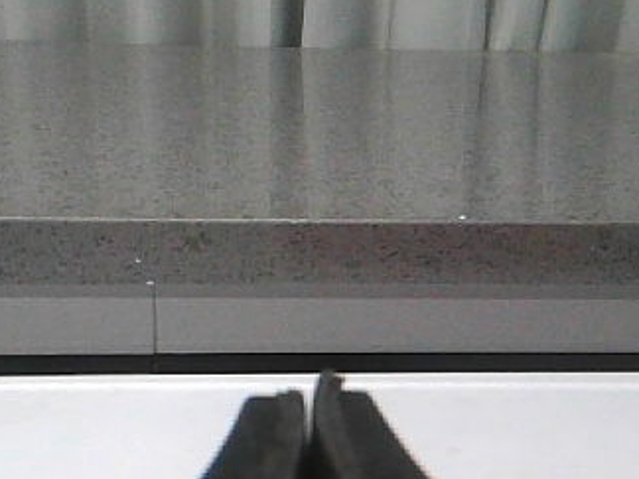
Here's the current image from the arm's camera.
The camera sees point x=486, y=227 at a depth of 21.8 inches.
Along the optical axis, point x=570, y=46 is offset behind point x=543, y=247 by 26.5 inches.
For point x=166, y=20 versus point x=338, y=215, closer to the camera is point x=338, y=215.
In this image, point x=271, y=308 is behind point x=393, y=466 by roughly 18.8 inches.
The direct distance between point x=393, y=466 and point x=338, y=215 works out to 18.3 inches.
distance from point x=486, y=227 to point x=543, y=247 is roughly 1.4 inches
